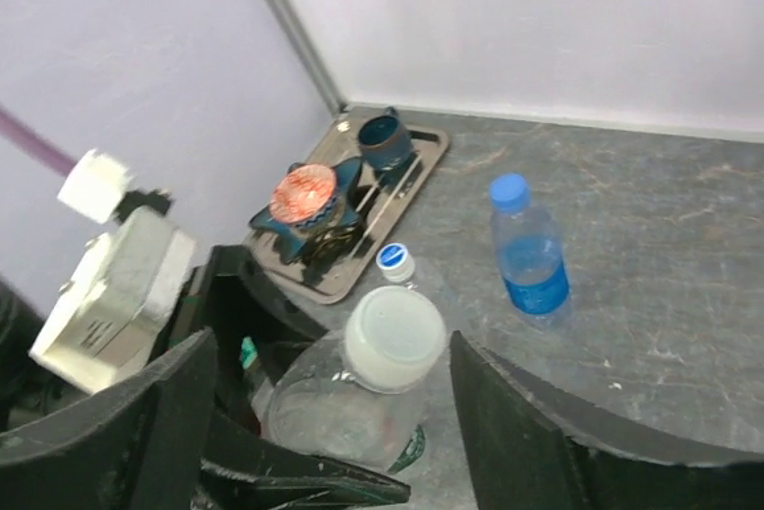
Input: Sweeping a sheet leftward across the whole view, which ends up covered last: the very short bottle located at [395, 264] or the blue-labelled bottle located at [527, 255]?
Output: the very short bottle
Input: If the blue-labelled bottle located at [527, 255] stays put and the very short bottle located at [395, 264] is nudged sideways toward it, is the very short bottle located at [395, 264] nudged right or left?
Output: right
